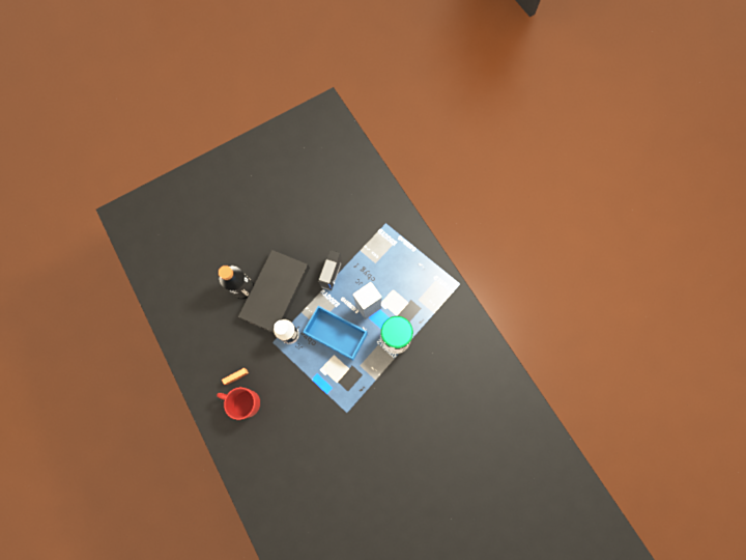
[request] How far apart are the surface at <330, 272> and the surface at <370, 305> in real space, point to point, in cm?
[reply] 14.8
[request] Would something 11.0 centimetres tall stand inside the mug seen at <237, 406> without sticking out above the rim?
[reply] no
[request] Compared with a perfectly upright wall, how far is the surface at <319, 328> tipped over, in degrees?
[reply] 89
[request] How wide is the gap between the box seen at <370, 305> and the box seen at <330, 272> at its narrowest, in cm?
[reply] 7.4
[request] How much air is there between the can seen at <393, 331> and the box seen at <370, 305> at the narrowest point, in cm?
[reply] 4.6
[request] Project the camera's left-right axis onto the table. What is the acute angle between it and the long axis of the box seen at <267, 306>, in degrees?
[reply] 67
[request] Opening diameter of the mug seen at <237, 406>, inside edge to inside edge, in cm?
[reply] 6.6
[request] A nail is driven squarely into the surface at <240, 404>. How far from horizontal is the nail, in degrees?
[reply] 89
